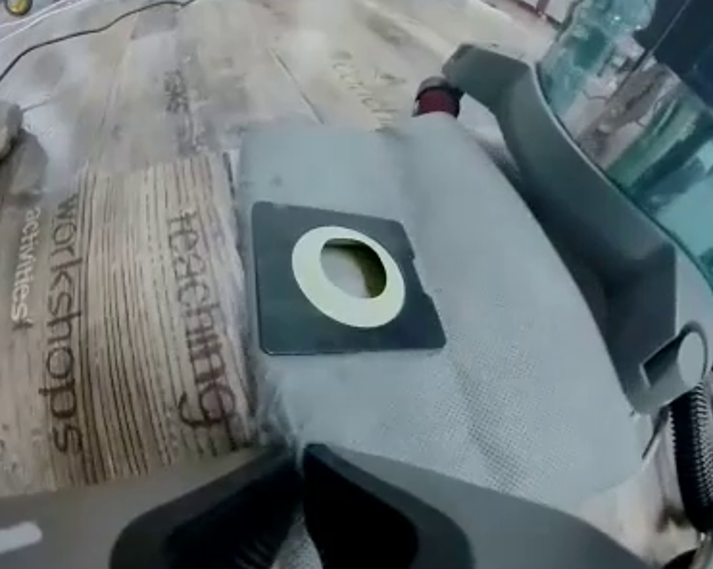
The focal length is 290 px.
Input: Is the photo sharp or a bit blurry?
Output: The photo is a bit blurry, with soft detail.
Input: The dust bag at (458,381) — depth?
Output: 15.2 centimetres
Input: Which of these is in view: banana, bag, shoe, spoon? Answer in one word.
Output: Bag
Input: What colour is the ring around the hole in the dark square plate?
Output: The ring is a pale yellow or cream colour.
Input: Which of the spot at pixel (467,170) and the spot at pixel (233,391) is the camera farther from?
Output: the spot at pixel (467,170)
